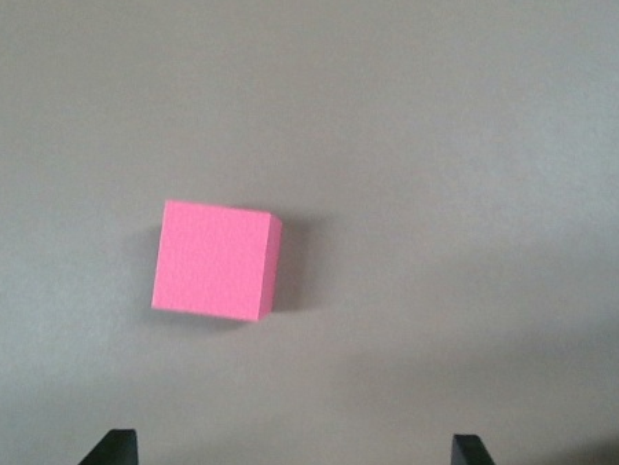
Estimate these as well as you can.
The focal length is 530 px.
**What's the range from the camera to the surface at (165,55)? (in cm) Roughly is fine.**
37 cm

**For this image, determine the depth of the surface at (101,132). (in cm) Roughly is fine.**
37 cm

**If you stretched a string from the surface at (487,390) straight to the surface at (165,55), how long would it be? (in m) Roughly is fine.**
0.31 m

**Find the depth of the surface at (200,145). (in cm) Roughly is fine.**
36 cm

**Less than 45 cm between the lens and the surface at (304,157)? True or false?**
true

